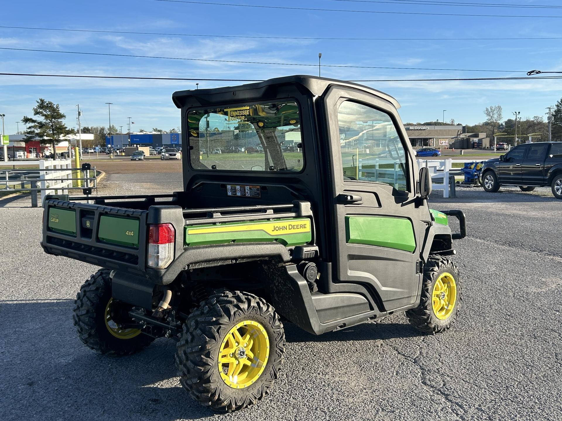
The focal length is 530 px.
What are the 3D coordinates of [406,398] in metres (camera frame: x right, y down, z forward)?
(0.89, 1.34, 3.77)

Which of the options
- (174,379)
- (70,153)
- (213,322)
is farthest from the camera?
(70,153)

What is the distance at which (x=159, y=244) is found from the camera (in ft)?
10.4

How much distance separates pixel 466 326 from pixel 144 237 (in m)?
3.56

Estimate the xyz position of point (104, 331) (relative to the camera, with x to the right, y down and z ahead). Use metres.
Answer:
(-1.45, 1.00, 4.36)

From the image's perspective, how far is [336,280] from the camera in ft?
13.3

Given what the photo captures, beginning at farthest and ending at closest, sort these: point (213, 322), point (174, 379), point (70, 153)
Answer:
point (70, 153)
point (174, 379)
point (213, 322)

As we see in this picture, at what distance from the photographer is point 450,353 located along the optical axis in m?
4.61

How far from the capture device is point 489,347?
187 inches

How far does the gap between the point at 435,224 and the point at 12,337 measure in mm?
4129

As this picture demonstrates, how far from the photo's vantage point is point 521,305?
6.01 meters

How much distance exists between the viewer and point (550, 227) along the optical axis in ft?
38.4

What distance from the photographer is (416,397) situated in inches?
149

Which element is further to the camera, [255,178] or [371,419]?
[255,178]

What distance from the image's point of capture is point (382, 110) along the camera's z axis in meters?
4.44

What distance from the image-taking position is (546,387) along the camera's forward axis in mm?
3922

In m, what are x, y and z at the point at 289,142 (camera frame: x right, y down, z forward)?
(0.07, -0.54, 4.24)

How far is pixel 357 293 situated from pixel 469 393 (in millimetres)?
1076

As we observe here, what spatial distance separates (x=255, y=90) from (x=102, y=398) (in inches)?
100

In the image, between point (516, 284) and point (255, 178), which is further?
point (516, 284)

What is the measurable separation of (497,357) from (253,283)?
222 cm

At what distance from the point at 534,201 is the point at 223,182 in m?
14.9

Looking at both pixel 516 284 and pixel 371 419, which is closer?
pixel 371 419
